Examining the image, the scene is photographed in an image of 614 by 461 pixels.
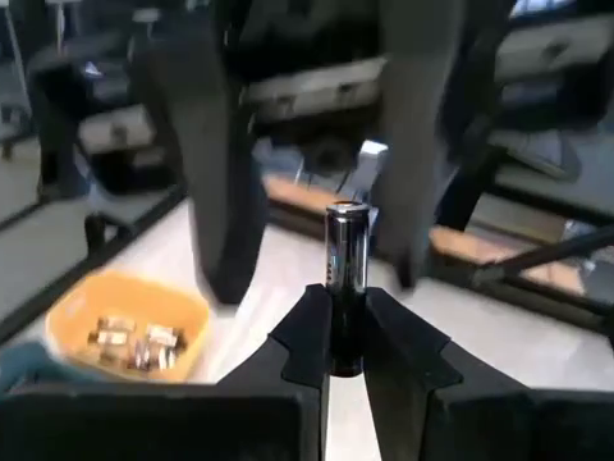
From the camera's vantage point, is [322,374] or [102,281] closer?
[322,374]

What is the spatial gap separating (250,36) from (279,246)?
55.3 cm

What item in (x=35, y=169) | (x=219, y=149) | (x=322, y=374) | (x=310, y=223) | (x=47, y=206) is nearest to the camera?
(x=322, y=374)

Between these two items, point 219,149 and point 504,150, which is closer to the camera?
point 219,149

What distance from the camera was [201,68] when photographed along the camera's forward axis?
0.114 meters

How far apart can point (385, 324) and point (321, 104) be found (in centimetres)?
8.3

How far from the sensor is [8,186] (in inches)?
84.49

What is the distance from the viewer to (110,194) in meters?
0.164

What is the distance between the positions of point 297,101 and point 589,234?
0.590 m

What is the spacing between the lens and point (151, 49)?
0.377ft

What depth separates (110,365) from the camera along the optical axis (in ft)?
1.425

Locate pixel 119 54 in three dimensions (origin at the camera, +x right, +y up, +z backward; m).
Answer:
(-0.060, 0.056, -0.130)

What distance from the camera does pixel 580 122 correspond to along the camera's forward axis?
0.140 m

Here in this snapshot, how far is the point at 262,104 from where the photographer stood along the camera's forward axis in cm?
13.9

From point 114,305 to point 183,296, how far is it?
3.65 inches

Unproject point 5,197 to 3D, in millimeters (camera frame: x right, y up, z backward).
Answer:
(-1555, 169, -2070)

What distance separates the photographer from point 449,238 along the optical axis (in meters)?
0.768

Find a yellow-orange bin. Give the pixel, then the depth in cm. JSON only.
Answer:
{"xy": [127, 336], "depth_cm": 46.9}
